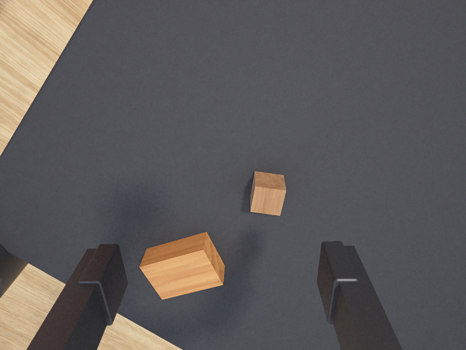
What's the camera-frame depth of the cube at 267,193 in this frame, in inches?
8.3 inches.
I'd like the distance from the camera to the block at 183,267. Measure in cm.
Close to 24.6 centimeters.
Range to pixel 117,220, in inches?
It's roughly 10.0 inches from the lens.
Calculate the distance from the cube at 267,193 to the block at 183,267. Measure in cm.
Just about 8.8 centimeters.
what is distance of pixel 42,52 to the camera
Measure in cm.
Estimated at 89.6 centimeters.
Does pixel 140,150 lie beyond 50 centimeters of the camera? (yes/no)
no
